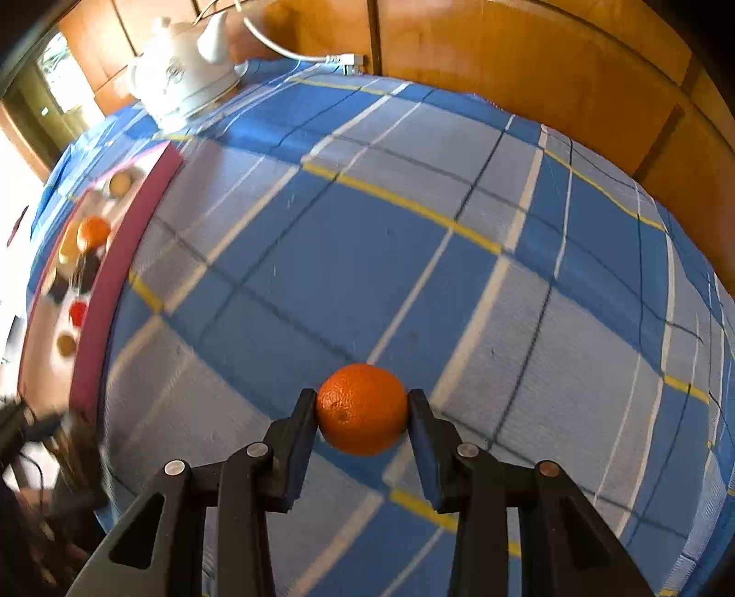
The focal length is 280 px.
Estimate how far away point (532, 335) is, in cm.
14.3
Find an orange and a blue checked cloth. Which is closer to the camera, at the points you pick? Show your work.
Orange: at (363, 401), depth ≈ 10.0 cm
Blue checked cloth: at (430, 235), depth ≈ 17.0 cm
Depths: 10.0 < 17.0
Closer to the camera: orange
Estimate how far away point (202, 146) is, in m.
0.22
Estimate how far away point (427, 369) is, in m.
0.14
